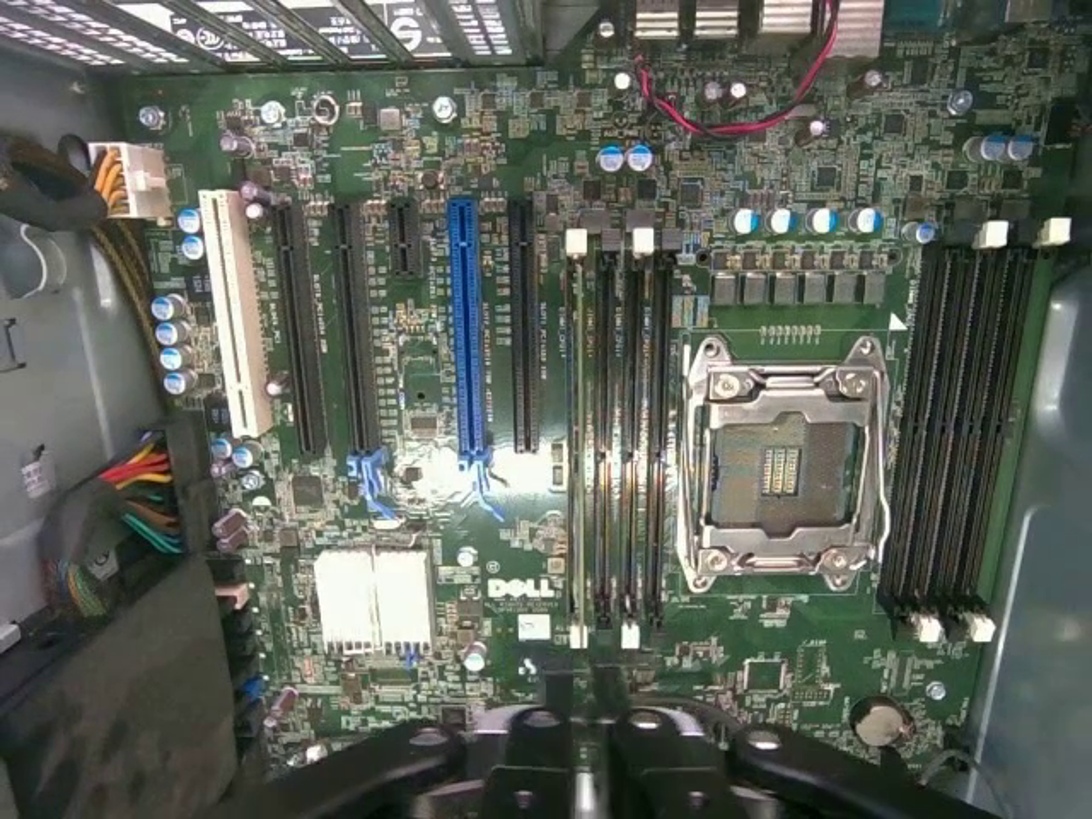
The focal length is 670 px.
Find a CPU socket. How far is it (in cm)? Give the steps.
Pixel: (782, 439)
Endpoints: (679, 464), (882, 464)
Span in pixels = 882 − 679 = 203 px
Real span ≈ 7.7 cm
Distance from the camera = focal length × real span / span in pixels = 670 × 7.7 / 203 = 25.4 cm
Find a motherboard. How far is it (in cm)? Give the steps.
Pixel: (570, 383)
Endpoints: (177, 401), (1028, 394)
Span in pixels = √((1028 − 177)² + (401 − 394)²) = 851 px
Real span ≈ 32.0 cm
Distance from the camera = focal length × real span / span in pixels = 670 × 32.0 / 851 = 25.2 cm
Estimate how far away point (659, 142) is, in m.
0.226
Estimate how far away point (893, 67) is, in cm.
21.9
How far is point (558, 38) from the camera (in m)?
0.218
